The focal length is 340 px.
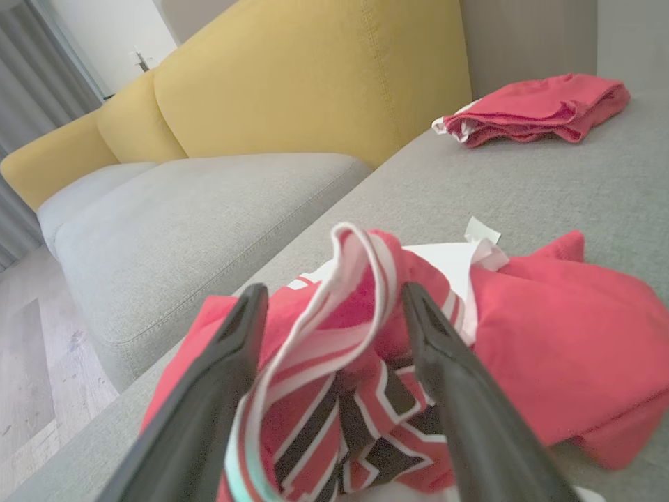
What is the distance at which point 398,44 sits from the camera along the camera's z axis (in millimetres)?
585

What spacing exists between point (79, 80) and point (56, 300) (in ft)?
7.078

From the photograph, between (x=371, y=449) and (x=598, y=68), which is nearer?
(x=371, y=449)

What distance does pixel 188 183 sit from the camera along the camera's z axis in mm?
840

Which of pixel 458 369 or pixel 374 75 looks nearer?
pixel 458 369

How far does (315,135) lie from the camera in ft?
2.537

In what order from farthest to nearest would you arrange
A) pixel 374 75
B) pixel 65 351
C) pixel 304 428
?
1. pixel 65 351
2. pixel 374 75
3. pixel 304 428

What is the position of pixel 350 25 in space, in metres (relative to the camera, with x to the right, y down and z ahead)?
(0.026, -0.376, 0.574)

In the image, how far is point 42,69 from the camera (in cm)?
259.8

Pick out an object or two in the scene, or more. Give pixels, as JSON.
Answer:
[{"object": "striped band", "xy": [347, 279]}]

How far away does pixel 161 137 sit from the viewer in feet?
4.770

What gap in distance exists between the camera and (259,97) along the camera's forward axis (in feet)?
2.758

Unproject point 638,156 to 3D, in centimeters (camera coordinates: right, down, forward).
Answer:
(25.5, -8.0, 27.8)

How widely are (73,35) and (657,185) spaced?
10.659 ft

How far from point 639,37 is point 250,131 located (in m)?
0.947

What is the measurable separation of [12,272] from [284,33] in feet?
9.635

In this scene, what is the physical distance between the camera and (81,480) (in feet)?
0.697

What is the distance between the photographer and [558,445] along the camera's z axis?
0.446 feet
